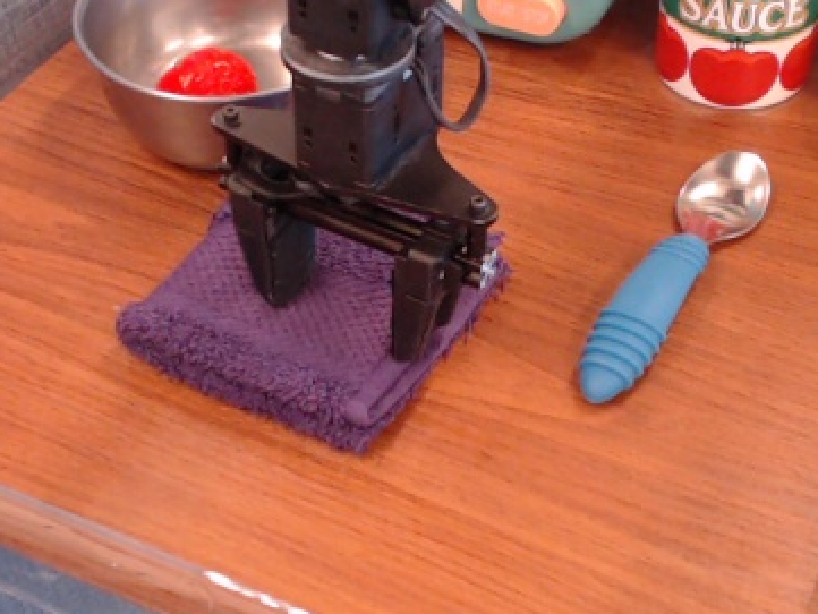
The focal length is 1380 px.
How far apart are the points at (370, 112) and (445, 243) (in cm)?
4.9
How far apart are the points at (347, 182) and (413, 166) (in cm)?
2.3
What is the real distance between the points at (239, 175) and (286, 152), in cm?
2.3
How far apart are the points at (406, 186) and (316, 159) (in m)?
0.029
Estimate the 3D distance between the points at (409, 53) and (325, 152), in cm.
4.4
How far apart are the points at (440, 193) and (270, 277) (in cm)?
8.0
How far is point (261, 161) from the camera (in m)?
0.450
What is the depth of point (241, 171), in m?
0.452
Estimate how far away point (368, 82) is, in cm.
39.2
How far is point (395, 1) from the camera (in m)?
0.389
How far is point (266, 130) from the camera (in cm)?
44.5
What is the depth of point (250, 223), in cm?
45.6
